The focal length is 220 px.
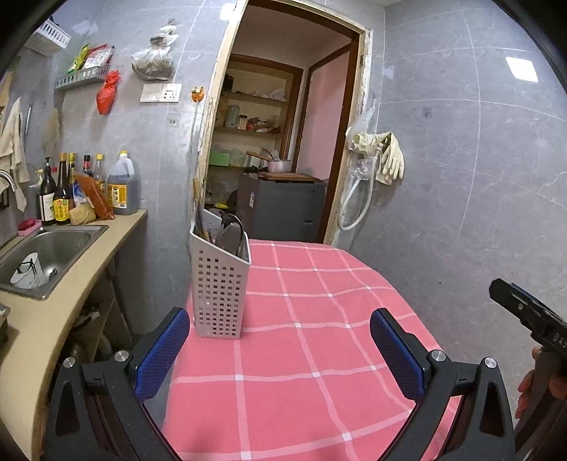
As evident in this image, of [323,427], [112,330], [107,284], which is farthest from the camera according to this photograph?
[112,330]

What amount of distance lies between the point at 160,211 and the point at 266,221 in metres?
0.726

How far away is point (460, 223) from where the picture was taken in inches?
23.18

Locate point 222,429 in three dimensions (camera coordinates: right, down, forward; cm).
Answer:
(-6.1, 19.2, 16.3)

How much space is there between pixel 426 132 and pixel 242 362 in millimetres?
1027

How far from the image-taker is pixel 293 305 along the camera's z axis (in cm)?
41.9

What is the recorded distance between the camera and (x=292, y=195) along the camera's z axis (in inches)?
55.59

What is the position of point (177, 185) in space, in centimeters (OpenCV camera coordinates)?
(-43.1, -25.8, 81.6)

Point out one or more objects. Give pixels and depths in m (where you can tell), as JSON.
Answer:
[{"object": "hose", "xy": [371, 182], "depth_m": 0.939}, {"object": "pink checked table", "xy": [319, 319], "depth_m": 0.386}, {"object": "steel sink", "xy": [46, 255]}, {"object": "white perforated utensil holder", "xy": [220, 283], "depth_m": 0.266}, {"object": "open doorway", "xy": [276, 159]}]

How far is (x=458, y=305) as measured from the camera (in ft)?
1.884

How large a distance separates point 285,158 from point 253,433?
2.225 meters

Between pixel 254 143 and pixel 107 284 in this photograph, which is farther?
pixel 254 143

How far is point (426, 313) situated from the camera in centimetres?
71.6

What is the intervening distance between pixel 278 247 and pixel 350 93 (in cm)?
98.0

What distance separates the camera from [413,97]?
70.1cm

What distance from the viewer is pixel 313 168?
170.5cm

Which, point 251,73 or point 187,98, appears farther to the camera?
point 251,73

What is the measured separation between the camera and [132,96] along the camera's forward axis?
576 mm
